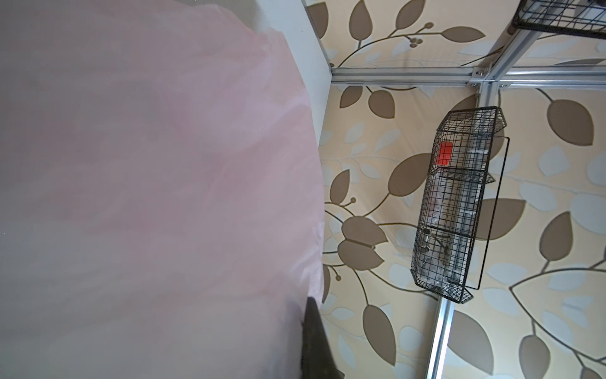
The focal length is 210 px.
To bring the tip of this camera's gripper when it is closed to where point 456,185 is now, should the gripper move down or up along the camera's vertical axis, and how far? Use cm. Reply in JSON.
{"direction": "up", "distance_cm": 6.0}

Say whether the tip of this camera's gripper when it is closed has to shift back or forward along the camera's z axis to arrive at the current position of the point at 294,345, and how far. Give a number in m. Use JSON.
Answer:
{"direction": "back", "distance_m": 0.027}

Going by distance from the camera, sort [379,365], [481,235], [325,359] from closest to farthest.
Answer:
[325,359]
[481,235]
[379,365]

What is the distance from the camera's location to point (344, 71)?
65.4cm

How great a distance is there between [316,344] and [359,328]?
67.4cm

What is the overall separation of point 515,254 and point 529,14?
51.4cm

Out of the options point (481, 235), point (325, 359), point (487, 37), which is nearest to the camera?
point (325, 359)

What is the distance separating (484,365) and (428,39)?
2.419ft

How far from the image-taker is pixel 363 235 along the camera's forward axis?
2.103 feet

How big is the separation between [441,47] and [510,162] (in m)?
0.315

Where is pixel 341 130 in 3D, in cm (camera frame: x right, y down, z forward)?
(12.6, -17.9, 68.6)

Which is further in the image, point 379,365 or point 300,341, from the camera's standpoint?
point 379,365

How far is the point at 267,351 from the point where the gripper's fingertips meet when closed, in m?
0.047

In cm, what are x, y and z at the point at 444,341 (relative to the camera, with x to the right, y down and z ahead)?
(35.4, 35.3, 52.3)

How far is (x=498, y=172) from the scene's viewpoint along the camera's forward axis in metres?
0.524

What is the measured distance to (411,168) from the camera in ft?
1.978

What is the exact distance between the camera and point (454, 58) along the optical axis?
520 millimetres

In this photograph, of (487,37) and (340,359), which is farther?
(340,359)

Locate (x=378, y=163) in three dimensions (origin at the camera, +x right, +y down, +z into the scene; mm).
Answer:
(231, -74, 637)

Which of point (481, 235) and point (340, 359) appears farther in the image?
point (340, 359)

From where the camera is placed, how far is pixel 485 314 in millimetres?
517

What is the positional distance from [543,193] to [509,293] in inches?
9.26

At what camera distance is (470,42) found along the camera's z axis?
0.464 metres

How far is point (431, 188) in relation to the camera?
0.484 meters

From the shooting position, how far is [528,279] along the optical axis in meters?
0.493

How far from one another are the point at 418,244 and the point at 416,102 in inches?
14.83

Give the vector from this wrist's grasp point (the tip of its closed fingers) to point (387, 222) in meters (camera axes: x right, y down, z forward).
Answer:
(0.251, 0.038, 0.523)
